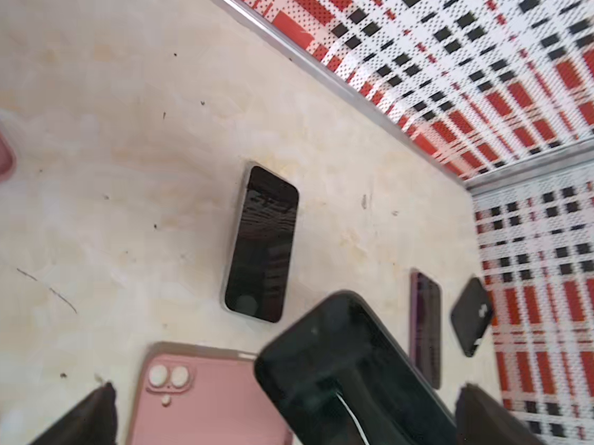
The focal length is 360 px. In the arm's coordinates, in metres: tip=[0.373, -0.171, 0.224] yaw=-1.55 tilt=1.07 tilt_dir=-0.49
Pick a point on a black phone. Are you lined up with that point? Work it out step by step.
Black phone: at (372, 424)
Spot straight below the gripper: (73, 390)
Offset right in the image ≈ 0.097 m
Offset up in the image ≈ -0.013 m
Image right, in the arm's axes = (cos(yaw), sin(yaw)) = (cos(-1.55), sin(-1.55)) = (0.021, -1.000)
Image up, in the arm's axes = (-sin(yaw), cos(yaw)) = (1.000, 0.021)
Move = offset right * image right + offset up * image up = 0.097 * (0.021, -1.000) + (-0.013) * (1.000, 0.021) = (-0.011, -0.097) m
Target = tip + move = (0.373, -0.171) + (-0.011, -0.097) = (0.362, -0.268) m
Length of the move = sqrt((-0.011)^2 + (-0.097)^2) = 0.098 m
Lined up (within 0.02 m)? 0.098 >= 0.02, so no
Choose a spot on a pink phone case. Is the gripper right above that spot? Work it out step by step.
Pink phone case: at (217, 424)
Spot straight below the gripper: (73, 390)
Offset right in the image ≈ 0.113 m
Offset up in the image ≈ -0.027 m
Image right, in the arm's axes = (cos(yaw), sin(yaw)) = (cos(-1.55), sin(-1.55)) = (0.021, -1.000)
Image up, in the arm's axes = (-sin(yaw), cos(yaw)) = (1.000, 0.021)
Move = offset right * image right + offset up * image up = 0.113 * (0.021, -1.000) + (-0.027) * (1.000, 0.021) = (-0.025, -0.114) m
Target = tip + move = (0.373, -0.171) + (-0.025, -0.114) = (0.348, -0.285) m
Length of the move = sqrt((-0.025)^2 + (-0.114)^2) = 0.117 m
Lined up (within 0.02 m)? 0.117 >= 0.02, so no
